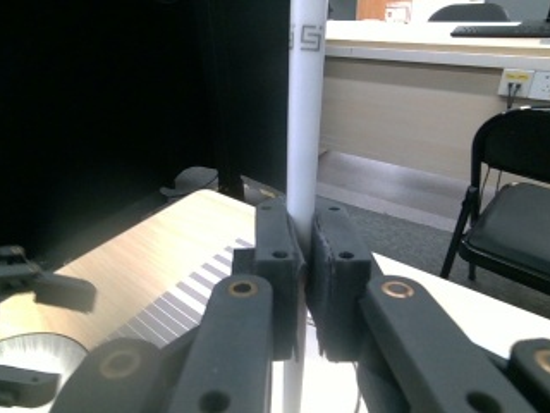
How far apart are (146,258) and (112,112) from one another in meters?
1.103

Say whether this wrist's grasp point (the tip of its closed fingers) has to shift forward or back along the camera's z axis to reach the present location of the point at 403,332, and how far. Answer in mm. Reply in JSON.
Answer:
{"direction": "back", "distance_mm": 53}

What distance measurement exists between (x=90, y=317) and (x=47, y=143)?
41.92 inches

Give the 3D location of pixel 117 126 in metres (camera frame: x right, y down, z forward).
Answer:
(-0.630, -0.320, 1.471)

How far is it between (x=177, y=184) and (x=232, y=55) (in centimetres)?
71.5

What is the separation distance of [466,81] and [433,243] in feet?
2.066

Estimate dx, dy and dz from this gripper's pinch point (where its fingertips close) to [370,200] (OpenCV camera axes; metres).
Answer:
(0.461, -0.036, 1.735)

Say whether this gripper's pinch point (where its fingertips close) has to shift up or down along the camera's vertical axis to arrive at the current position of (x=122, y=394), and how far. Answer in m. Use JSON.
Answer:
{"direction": "down", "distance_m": 0.019}

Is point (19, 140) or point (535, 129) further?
point (19, 140)

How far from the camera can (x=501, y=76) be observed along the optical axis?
4.059 feet

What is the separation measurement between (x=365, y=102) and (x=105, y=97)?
103.7 cm

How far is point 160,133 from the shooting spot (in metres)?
1.654

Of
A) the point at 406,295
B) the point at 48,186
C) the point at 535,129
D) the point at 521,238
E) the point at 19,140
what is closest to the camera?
the point at 406,295

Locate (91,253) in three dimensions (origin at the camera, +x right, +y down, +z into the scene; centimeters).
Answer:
(-27.4, 7.1, 54.8)

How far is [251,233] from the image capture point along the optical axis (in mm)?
568

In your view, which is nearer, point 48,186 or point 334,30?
point 48,186

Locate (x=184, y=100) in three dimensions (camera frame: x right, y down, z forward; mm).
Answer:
(-415, -486, 1698)

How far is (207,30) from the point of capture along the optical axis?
1462 millimetres

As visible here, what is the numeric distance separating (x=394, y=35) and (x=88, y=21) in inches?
45.13

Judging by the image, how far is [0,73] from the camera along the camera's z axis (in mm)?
1096

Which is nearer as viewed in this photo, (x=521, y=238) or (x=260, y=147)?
(x=521, y=238)

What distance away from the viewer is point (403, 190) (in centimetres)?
191.0

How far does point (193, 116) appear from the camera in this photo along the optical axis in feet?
5.819

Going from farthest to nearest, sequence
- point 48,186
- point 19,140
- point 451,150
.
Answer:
1. point 451,150
2. point 48,186
3. point 19,140

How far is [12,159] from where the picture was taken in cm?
119.4

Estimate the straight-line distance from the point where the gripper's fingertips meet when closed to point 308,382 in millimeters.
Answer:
294

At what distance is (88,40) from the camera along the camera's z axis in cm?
127.5
